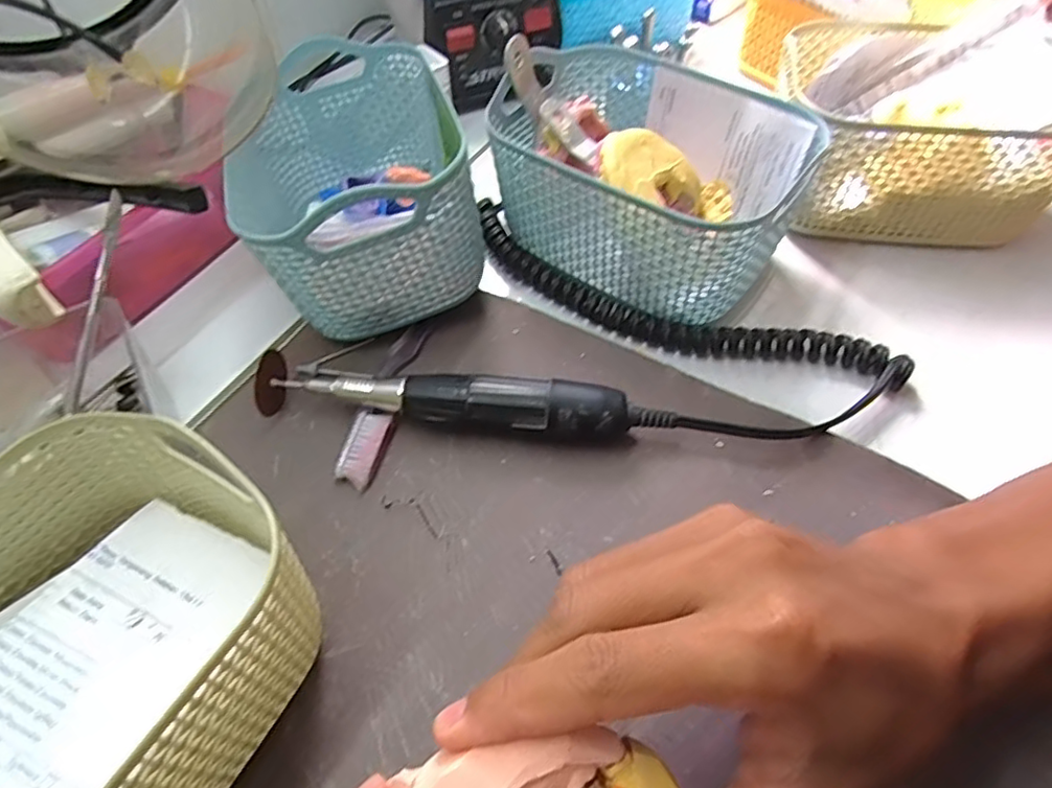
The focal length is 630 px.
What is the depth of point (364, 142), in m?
0.309
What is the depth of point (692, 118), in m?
0.320
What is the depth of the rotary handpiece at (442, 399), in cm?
31.0
